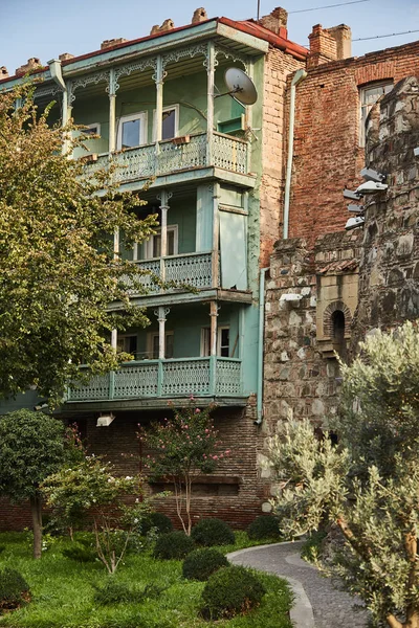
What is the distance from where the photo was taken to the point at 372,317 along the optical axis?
18.1m

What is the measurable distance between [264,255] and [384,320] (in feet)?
36.7

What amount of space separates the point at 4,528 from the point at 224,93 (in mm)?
13050

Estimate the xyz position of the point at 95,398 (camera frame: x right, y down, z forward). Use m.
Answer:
(-2.88, 2.14, 29.70)

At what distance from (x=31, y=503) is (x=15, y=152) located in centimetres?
737

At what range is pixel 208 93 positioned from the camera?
28531mm

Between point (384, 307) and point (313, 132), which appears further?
point (313, 132)

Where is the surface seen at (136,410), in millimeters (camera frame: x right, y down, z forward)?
(-1830, 2436, 29422)

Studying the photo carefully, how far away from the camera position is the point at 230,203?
94.5ft

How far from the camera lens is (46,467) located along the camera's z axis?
79.4 ft

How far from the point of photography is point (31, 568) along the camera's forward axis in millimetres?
21672

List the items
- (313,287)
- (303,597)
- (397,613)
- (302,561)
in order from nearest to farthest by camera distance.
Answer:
(397,613)
(303,597)
(302,561)
(313,287)

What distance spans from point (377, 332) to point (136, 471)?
18153 millimetres

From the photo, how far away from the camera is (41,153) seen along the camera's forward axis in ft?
75.3

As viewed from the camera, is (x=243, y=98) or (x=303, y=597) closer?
(x=303, y=597)

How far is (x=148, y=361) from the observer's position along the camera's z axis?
28.9 metres

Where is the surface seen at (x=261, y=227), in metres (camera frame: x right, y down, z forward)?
(1.28, -2.13, 28.88)

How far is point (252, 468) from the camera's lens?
27.9 metres

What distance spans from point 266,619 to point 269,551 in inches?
301

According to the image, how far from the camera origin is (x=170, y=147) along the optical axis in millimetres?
29375

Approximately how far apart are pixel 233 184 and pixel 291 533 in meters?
18.1

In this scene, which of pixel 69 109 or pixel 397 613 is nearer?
pixel 397 613

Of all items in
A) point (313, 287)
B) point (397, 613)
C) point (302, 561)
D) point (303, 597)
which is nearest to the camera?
point (397, 613)
